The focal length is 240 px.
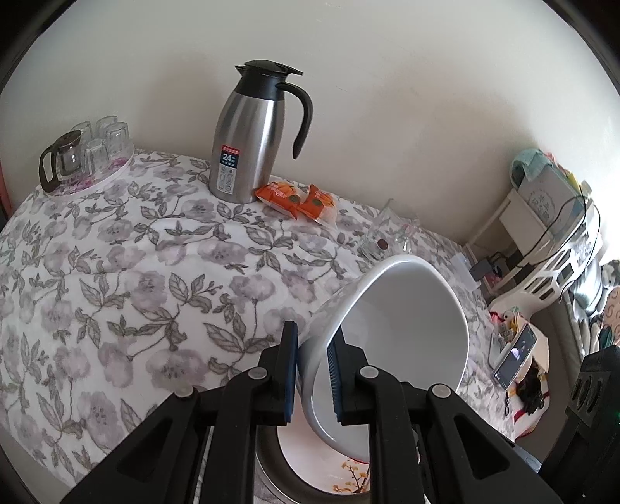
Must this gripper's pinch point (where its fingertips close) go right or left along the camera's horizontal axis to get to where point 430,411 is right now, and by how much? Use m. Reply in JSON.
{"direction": "right", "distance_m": 0.039}

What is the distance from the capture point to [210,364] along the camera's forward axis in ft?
0.840

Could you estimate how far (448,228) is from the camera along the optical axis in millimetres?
688

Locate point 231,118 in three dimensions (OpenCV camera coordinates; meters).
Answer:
(-0.130, -0.247, 0.328)

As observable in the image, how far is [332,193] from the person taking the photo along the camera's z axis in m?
0.606

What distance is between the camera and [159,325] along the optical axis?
257 millimetres

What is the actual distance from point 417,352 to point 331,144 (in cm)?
50.1

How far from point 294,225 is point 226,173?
16.3 centimetres

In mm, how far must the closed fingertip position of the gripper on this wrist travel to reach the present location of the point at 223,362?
189

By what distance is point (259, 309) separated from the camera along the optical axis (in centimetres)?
32.6

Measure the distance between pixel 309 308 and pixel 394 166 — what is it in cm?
43.4

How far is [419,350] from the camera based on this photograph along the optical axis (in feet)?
0.493

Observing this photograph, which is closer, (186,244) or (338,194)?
(186,244)

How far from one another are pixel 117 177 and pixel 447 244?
0.908m

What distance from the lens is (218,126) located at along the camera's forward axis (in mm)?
343

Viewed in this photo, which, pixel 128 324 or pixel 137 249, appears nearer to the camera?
pixel 128 324

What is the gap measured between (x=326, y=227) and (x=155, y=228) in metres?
0.321

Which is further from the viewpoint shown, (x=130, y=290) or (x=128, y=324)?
(x=130, y=290)

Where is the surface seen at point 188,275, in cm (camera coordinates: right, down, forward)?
(-17.6, 1.3, 31.5)

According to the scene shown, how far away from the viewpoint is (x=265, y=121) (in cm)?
34.3

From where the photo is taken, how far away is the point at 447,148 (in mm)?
494

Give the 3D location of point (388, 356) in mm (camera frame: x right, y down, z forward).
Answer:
(60, 67, 163)

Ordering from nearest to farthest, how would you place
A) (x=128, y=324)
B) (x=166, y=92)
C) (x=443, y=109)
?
(x=128, y=324) < (x=166, y=92) < (x=443, y=109)

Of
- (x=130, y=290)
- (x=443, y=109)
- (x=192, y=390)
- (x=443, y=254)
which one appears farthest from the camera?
(x=443, y=254)

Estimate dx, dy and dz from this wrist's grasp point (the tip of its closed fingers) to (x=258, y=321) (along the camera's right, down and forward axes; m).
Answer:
(-0.069, 0.040, 0.184)

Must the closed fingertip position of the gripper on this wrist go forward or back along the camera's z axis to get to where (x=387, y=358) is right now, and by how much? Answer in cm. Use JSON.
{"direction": "forward", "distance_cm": 3.3}
